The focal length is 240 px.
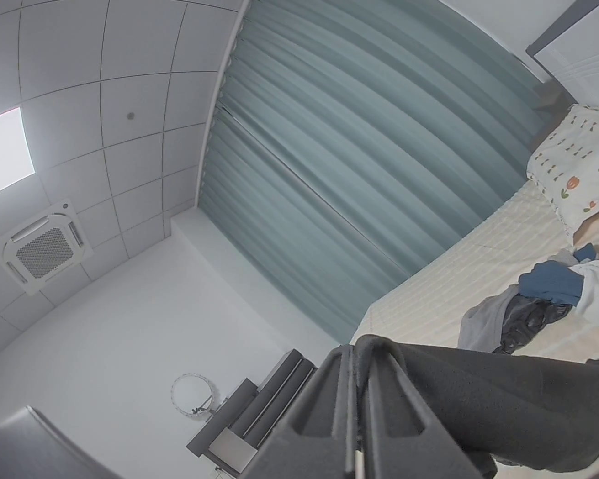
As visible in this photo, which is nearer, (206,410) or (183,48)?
(183,48)

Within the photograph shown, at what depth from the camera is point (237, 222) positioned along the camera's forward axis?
305.3 centimetres

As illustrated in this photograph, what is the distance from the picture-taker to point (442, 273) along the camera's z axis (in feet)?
3.649

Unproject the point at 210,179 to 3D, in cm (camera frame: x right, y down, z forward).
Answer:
(-116.6, -75.1, 300.5)

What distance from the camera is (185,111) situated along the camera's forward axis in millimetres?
2122

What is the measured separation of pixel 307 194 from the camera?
2.136 metres

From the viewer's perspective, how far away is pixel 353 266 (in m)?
2.225

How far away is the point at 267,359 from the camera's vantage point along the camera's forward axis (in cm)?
297.2

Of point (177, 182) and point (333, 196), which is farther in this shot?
point (177, 182)

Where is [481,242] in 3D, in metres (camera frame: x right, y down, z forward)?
(0.868, 0.025, 0.926)

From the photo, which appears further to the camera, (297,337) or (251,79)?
(297,337)

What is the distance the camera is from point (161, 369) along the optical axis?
2.534 metres

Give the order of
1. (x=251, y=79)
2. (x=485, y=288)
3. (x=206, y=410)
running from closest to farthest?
(x=485, y=288) → (x=251, y=79) → (x=206, y=410)

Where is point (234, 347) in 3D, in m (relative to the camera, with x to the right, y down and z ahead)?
(-0.867, 1.374, 2.950)

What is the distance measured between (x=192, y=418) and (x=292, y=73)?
3617 millimetres

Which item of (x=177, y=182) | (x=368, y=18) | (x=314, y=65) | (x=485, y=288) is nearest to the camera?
(x=485, y=288)

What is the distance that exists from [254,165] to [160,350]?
96.85 inches

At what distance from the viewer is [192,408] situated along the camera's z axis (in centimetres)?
238.2

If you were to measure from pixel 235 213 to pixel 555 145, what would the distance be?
303.2cm

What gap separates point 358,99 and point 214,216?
2567 mm

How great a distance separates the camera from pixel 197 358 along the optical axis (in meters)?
2.735

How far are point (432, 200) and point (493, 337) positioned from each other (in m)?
1.267

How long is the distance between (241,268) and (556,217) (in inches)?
126.39
